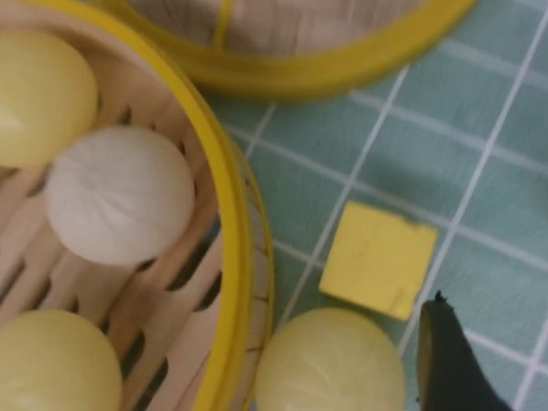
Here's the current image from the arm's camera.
how much further back is pixel (x=319, y=140) compared to pixel (x=111, y=183)
No need to be exact.
Answer:
About 2 inches.
What's the range from the camera to pixel (x=539, y=345)? No need to be exact.
Answer:
I'd estimate 8 inches.
depth from camera for pixel (x=107, y=255)
No need to be exact.
Answer:
Around 7 inches.
Pixel (x=417, y=234): more than 9 inches from the lens or not? Answer yes or no.
Answer:
No
what depth is pixel (x=130, y=50) at
No need to be exact.
Answer:
I'd estimate 8 inches.
In this picture, how far from the camera is pixel (x=348, y=236)? No need to be exact.
Answer:
I'd say 7 inches.
